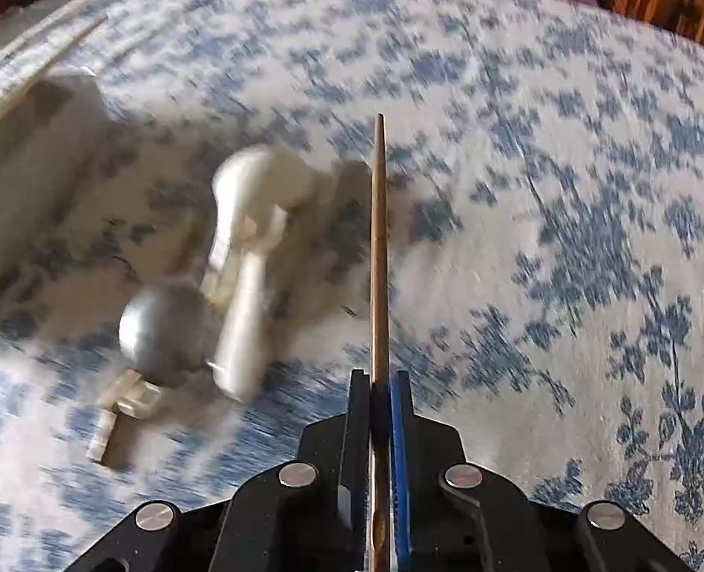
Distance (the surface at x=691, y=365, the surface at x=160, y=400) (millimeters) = 260
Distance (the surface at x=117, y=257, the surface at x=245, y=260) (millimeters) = 90
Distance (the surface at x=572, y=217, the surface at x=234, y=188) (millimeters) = 192
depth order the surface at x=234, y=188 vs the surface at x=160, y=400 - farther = surface at x=234, y=188
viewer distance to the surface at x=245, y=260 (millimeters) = 218
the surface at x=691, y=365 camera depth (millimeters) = 185
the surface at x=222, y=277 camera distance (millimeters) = 220
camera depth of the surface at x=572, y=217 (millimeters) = 246
